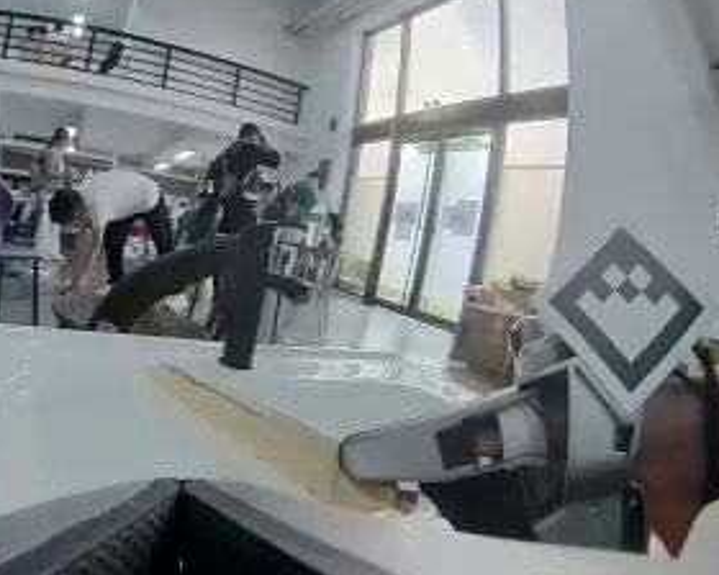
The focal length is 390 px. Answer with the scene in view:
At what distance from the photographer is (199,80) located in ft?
18.32

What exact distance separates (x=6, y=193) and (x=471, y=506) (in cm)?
215.4

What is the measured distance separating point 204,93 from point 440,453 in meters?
6.81

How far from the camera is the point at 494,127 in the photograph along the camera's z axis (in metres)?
4.60

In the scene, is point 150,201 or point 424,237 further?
point 424,237

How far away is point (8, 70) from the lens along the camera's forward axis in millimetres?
3432

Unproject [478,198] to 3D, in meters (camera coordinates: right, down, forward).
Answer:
(1.403, -0.997, 4.809)

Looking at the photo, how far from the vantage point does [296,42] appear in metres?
6.54

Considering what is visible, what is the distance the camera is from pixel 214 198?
126.93 inches

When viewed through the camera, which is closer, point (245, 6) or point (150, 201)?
point (150, 201)

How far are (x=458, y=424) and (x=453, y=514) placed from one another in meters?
0.05

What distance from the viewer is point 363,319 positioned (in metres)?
4.49

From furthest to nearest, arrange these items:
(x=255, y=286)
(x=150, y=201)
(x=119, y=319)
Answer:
(x=150, y=201) → (x=119, y=319) → (x=255, y=286)

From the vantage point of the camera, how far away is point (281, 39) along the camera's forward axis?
634.3 centimetres

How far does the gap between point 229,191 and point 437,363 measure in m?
2.21

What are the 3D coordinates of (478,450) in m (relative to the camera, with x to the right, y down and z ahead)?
(0.059, 0.074, 0.189)

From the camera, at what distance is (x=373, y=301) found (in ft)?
19.10

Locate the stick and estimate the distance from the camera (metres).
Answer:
(255, 417), 0.235 metres
